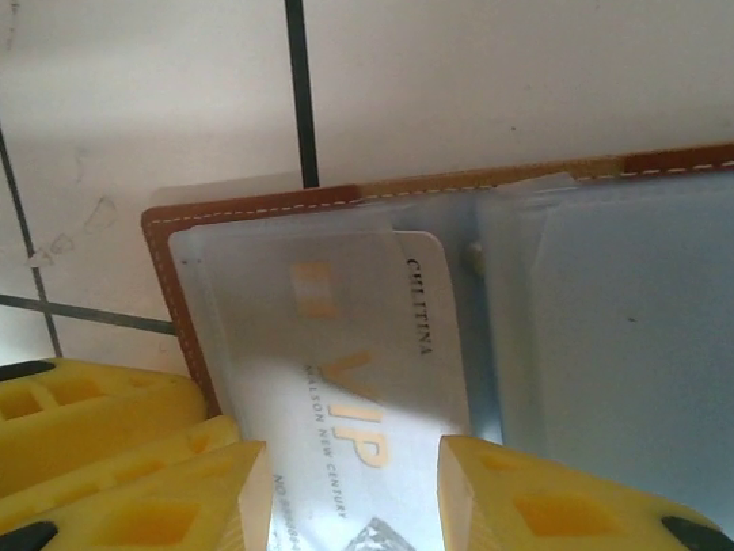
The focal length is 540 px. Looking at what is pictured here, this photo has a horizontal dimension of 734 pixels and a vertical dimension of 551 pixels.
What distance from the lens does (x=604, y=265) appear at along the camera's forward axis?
78 millimetres

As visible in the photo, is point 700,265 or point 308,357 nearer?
point 700,265

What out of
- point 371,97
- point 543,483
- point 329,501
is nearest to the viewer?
point 543,483

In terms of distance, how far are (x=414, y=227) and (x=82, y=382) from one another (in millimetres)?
92

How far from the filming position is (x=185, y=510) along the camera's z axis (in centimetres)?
6.9

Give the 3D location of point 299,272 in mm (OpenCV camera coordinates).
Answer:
(-13, -1, 103)

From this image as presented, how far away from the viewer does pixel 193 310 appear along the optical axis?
121 millimetres

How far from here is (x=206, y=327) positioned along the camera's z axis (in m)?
0.121

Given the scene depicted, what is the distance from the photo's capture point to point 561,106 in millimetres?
85

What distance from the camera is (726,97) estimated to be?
0.249 feet

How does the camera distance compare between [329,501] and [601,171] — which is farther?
[329,501]

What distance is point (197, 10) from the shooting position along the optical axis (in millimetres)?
105

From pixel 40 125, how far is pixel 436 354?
11.9 centimetres

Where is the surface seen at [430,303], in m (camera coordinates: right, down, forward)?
(0.011, 0.005, 0.092)

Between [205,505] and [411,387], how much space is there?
0.148 ft

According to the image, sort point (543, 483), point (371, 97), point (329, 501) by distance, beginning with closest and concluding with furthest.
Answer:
point (543, 483), point (371, 97), point (329, 501)

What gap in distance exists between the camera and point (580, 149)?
86 millimetres

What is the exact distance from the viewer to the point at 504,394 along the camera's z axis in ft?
0.300

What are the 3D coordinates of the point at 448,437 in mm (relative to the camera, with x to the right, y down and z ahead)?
(13, 26, 88)

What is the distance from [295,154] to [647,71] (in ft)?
0.204

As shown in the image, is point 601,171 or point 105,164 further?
point 105,164

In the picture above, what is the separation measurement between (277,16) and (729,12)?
0.071m

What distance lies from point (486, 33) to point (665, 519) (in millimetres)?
72
